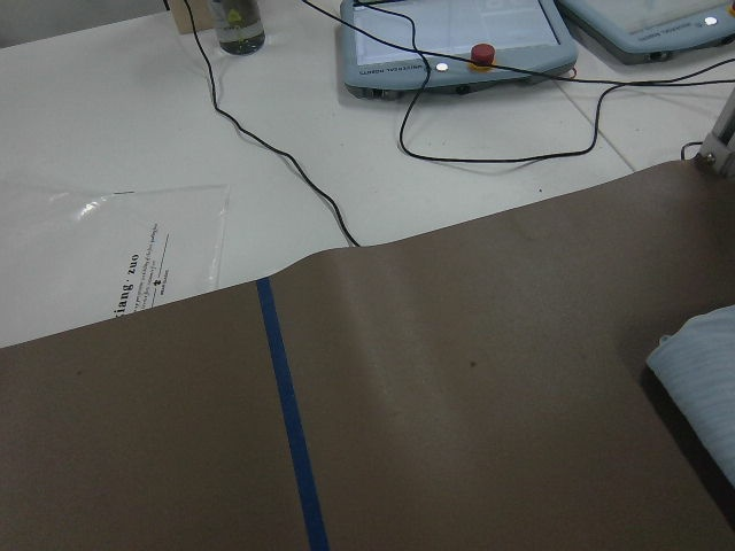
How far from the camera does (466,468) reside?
306 millimetres

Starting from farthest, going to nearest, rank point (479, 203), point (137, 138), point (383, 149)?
point (137, 138) → point (383, 149) → point (479, 203)

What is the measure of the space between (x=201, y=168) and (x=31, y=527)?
17.14 inches

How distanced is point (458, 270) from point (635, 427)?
0.498 feet

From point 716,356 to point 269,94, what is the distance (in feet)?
1.98

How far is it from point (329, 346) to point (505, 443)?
12.8cm

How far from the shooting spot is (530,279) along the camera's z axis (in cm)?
38.1

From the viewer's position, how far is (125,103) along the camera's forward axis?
73.4 cm

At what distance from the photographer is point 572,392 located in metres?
0.33

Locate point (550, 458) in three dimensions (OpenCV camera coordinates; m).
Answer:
(0.105, 0.103, 0.306)

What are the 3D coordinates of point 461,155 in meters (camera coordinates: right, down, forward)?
(0.108, -0.143, 0.621)

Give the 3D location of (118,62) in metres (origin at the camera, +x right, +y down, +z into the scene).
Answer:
(-0.374, -0.325, 0.800)

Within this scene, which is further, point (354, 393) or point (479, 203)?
point (479, 203)

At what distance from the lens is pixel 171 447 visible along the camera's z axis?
1.077 ft

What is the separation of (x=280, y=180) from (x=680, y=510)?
1.608ft

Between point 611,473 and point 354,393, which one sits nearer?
point 611,473

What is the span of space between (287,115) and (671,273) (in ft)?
1.62

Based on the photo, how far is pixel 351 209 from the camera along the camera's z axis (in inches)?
22.94

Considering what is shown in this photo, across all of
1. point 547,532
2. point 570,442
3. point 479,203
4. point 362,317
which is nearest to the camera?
point 547,532

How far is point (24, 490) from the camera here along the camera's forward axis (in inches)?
12.53

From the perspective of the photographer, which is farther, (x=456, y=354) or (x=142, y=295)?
(x=142, y=295)

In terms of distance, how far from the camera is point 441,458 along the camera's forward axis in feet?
1.02

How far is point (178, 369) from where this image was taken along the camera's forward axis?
14.18 inches
